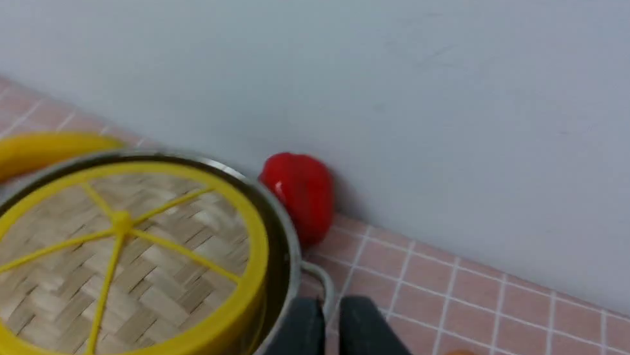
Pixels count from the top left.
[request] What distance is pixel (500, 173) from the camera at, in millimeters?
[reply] About 494 mm.
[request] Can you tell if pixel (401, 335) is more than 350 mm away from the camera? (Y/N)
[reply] Y.
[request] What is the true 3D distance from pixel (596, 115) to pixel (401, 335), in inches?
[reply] About 9 in.
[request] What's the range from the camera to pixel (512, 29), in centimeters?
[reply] About 41 cm.
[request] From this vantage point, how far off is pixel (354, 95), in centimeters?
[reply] About 50 cm.
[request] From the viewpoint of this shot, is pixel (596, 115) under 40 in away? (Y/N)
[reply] Y.
